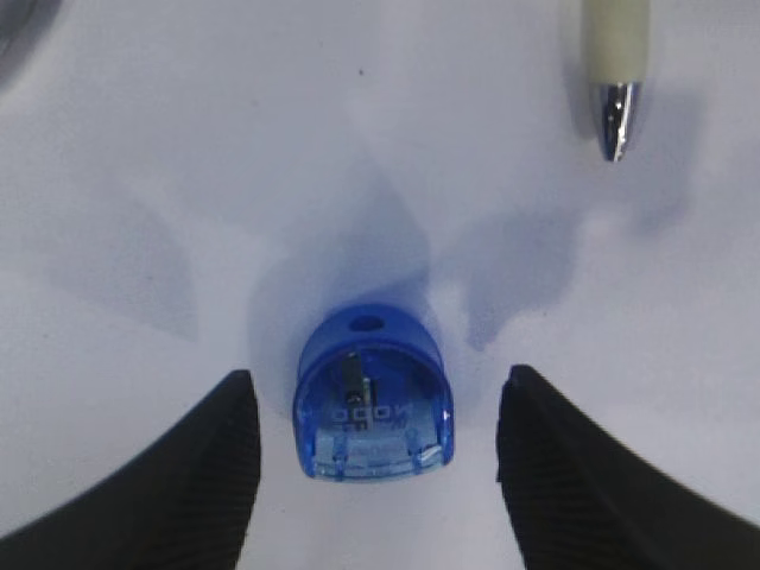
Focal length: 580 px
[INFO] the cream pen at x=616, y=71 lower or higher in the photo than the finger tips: higher
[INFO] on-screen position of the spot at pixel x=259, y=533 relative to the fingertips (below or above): below
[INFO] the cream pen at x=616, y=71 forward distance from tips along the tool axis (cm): 1.8
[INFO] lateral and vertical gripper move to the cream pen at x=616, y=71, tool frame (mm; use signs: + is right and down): 47, -60
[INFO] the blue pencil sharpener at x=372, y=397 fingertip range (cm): 0.7
